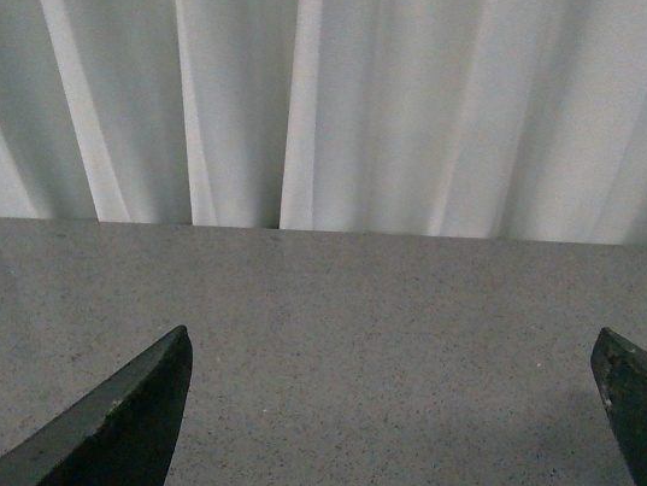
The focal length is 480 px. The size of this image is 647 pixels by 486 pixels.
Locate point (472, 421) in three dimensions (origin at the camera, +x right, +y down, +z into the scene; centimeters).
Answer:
(12.8, 15.3, 40.6)

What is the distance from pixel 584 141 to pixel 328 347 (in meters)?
0.40

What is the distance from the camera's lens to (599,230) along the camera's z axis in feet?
2.17

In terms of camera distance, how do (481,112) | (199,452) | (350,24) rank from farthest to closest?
(481,112) > (350,24) > (199,452)

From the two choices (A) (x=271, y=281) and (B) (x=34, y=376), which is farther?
(A) (x=271, y=281)

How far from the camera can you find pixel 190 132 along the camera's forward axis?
1.962 feet

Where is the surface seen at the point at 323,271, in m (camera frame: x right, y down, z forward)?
(0.000, 0.036, 0.598)

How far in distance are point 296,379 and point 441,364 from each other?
0.14 m

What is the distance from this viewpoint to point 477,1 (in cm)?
51.4

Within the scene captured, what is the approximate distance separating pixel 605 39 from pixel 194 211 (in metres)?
0.55

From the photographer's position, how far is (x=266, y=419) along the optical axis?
408 millimetres

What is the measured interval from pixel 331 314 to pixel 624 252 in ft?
1.41

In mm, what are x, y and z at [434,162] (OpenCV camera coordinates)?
(148, -108, 636)

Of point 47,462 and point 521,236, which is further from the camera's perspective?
point 521,236

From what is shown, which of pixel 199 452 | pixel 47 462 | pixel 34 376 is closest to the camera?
pixel 47 462

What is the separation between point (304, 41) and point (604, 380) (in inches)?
19.76

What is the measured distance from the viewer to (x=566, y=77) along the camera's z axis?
1.804 ft

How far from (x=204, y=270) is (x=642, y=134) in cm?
56.4

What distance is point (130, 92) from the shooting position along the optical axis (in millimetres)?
602

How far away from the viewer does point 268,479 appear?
361 millimetres

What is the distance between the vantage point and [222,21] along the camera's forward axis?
0.53 meters

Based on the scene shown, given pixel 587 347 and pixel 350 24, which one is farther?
pixel 350 24

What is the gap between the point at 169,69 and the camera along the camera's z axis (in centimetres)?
60.0
